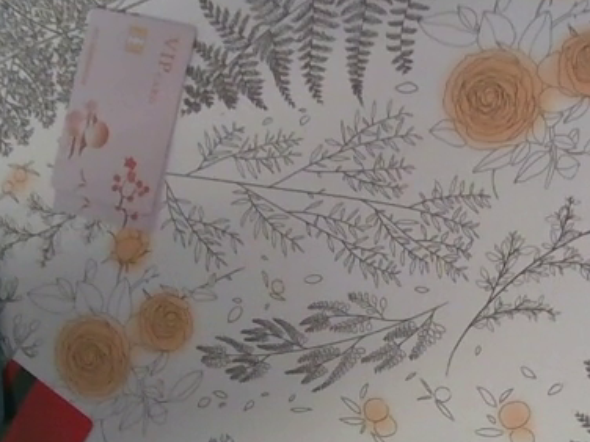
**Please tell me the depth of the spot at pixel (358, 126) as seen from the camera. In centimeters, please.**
Approximately 28.9 centimeters.

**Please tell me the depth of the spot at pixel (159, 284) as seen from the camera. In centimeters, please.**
Approximately 31.4 centimeters.

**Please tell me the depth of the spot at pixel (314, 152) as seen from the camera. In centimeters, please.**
Approximately 29.4 centimeters.

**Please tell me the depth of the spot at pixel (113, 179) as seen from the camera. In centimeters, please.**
Approximately 32.2 centimeters.

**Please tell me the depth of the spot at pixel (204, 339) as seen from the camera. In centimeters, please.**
Approximately 30.6 centimeters.

